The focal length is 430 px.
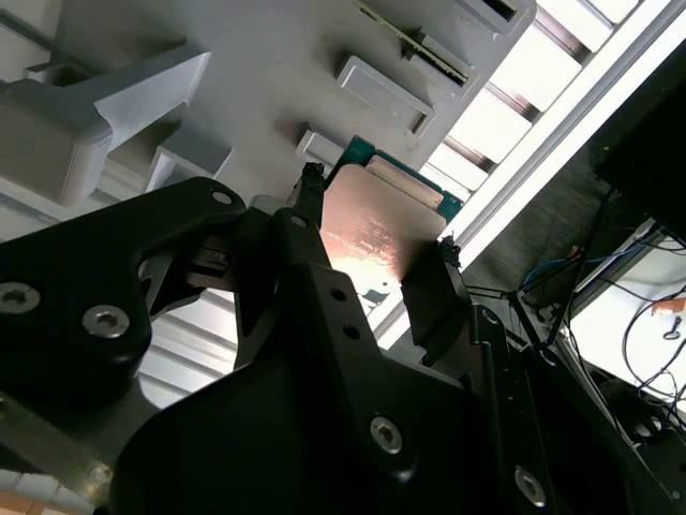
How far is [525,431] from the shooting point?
0.079 meters

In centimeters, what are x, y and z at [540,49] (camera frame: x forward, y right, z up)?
(24.1, 11.4, 11.8)

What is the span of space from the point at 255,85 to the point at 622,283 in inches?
50.86

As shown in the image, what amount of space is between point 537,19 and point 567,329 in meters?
1.139

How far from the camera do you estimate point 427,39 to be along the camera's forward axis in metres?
0.213

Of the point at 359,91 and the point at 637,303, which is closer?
the point at 359,91

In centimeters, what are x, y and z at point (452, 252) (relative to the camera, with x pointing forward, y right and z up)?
(15.4, 4.0, 0.1)

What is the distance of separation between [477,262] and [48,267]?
136.9 centimetres

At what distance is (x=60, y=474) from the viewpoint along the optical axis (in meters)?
0.060

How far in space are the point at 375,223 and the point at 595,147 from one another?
1.219 metres

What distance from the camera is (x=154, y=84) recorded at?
18.3 cm

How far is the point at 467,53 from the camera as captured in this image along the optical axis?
0.771 feet

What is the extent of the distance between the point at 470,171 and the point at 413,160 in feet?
0.136

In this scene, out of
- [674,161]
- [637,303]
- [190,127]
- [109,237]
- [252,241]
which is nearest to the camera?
[109,237]

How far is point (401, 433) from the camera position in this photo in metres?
0.065

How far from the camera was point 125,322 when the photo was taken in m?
0.067

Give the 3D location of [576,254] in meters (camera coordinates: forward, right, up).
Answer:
(1.267, 0.705, 0.002)

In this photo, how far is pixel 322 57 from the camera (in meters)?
0.238

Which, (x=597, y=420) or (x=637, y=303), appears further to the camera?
(x=637, y=303)

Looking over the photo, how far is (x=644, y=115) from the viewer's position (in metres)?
1.082

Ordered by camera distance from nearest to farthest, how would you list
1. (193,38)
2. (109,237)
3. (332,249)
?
(109,237) < (332,249) < (193,38)

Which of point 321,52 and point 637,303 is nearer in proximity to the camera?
point 321,52

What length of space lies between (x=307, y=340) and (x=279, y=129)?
0.680ft
